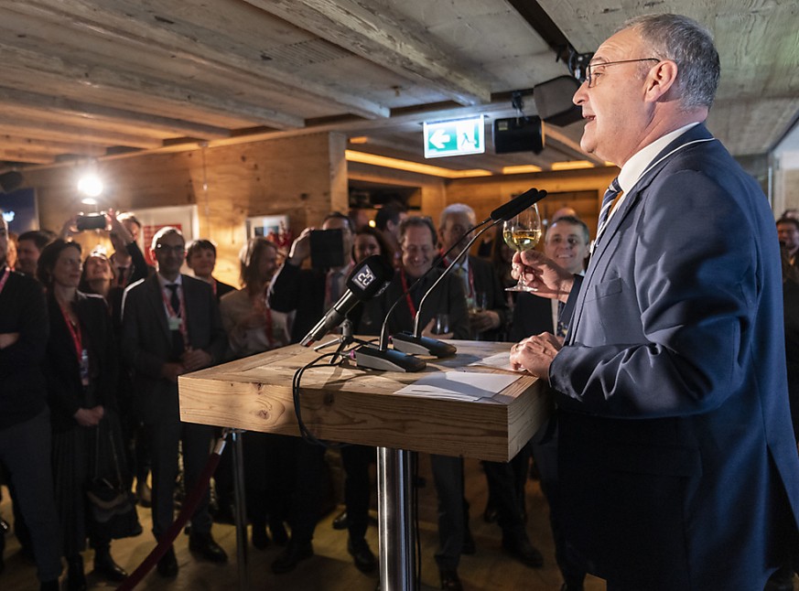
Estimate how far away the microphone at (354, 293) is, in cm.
124.2
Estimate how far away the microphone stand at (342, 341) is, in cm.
132.4
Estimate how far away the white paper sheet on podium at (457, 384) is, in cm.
101.8
